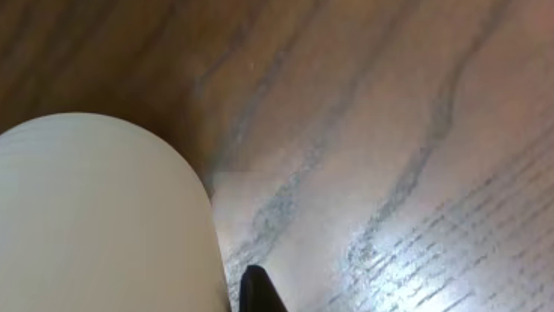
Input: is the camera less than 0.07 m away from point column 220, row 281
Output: No.
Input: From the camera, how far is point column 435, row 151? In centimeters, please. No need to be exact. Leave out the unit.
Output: 12
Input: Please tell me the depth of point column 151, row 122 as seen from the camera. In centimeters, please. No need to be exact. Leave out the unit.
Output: 11
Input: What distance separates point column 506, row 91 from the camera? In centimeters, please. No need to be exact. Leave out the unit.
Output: 12
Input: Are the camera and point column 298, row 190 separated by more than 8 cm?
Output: Yes.
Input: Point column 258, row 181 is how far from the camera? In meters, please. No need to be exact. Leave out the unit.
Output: 0.12
